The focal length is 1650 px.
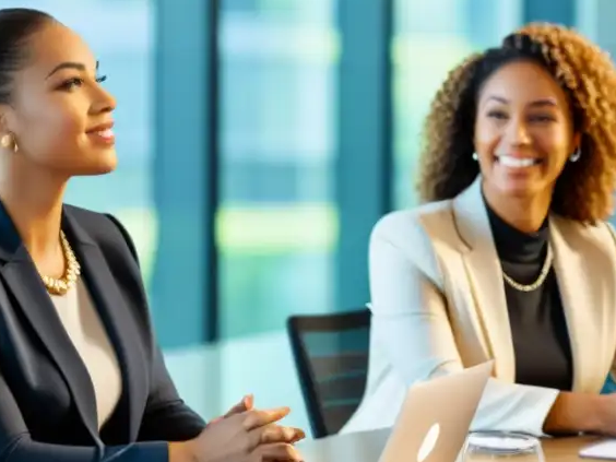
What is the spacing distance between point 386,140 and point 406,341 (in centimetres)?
287

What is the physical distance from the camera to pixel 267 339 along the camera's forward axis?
5508 millimetres

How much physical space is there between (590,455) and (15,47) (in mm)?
1135

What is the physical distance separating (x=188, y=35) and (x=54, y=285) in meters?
2.55

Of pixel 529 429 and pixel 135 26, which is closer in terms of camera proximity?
pixel 529 429

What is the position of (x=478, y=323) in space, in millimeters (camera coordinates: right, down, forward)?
(329, 178, 3210)

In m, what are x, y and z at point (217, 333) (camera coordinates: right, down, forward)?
(-0.29, 0.32, 5.23)

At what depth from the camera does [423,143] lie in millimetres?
3528

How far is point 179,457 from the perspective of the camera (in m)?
2.27

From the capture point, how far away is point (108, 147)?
2.61 meters

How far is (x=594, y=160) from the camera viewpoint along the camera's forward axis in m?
3.45

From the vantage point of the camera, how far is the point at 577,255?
11.2 ft

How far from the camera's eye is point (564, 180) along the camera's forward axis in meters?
3.48

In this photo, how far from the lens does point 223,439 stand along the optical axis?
2283 mm

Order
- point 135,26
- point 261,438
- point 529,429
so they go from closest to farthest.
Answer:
point 261,438 < point 529,429 < point 135,26

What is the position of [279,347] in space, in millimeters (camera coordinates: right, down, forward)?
(-97, 391, 5550)

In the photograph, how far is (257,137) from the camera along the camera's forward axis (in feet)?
17.9

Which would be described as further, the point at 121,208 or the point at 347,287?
the point at 347,287

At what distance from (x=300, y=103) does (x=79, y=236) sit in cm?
301

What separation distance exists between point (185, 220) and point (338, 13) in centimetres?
112

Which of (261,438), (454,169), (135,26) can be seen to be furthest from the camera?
(135,26)

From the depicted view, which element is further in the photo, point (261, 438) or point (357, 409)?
point (357, 409)

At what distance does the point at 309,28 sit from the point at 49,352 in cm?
336
